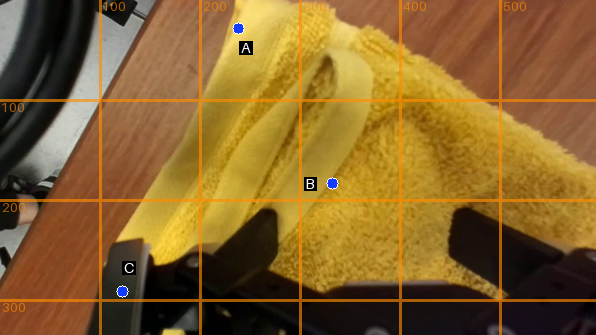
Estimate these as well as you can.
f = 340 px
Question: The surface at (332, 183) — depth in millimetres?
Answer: 141

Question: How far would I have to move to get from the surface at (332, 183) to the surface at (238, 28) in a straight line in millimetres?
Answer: 73

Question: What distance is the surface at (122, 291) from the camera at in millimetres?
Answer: 87

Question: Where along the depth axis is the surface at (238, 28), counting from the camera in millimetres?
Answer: 136

